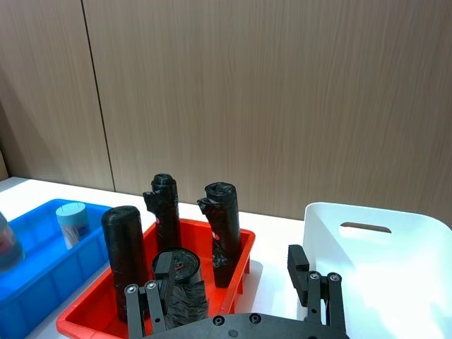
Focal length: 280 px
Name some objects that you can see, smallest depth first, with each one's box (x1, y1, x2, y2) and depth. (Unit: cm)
black plastic bag roll: [165, 280, 208, 329]; 23.6 cm
black plastic bag roll: [152, 249, 201, 285]; 24.4 cm
black plastic bag roll: [102, 206, 148, 322]; 32.6 cm
red plastic bin: [56, 219, 255, 339]; 34.5 cm
blue plastic bin: [0, 199, 110, 339]; 37.7 cm
black plastic bag roll: [198, 182, 242, 287]; 38.9 cm
black plastic bag roll: [143, 174, 181, 251]; 43.4 cm
white plastic bin: [303, 203, 452, 339]; 44.8 cm

